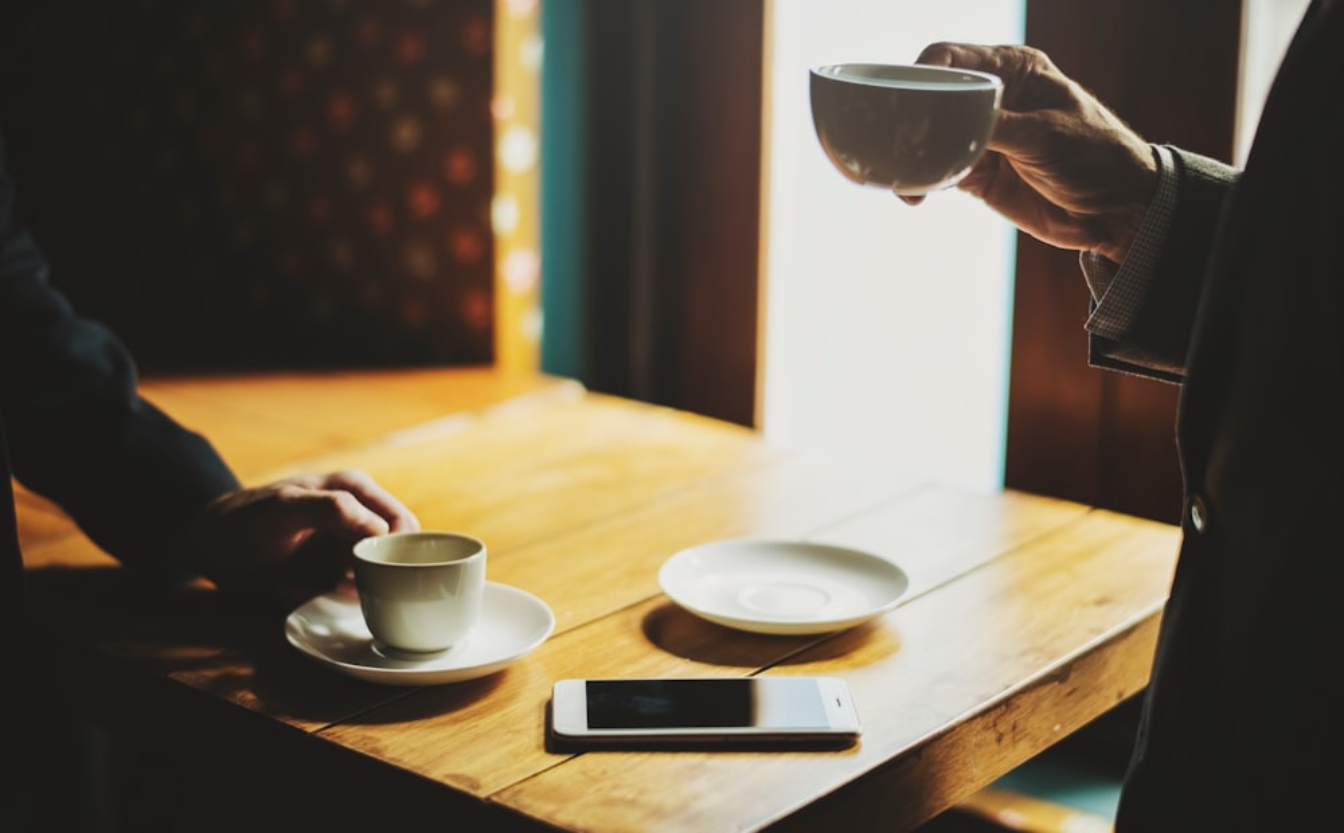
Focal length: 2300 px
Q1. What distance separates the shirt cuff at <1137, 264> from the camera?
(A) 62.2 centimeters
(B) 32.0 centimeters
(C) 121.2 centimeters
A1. (C)

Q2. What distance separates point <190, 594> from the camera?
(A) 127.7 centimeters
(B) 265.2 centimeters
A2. (A)

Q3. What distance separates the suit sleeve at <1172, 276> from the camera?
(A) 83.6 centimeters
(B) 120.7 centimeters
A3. (B)

